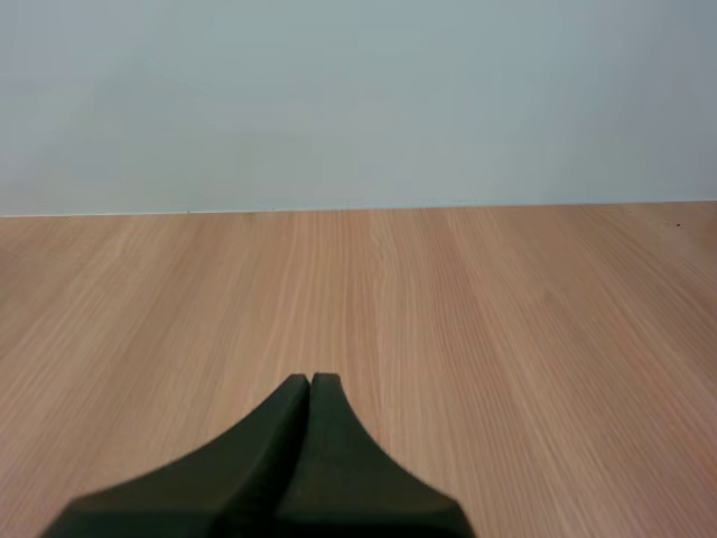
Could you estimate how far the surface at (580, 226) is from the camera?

Roughly 440mm from the viewpoint.

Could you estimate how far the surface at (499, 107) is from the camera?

Roughly 423mm from the viewpoint.

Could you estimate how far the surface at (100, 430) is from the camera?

Roughly 253mm from the viewpoint.

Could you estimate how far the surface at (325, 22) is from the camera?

Roughly 378mm from the viewpoint.

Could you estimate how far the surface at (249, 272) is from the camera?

Roughly 383mm from the viewpoint.

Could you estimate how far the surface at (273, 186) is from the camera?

Roughly 468mm from the viewpoint.

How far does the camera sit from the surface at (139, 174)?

It's about 455mm away.

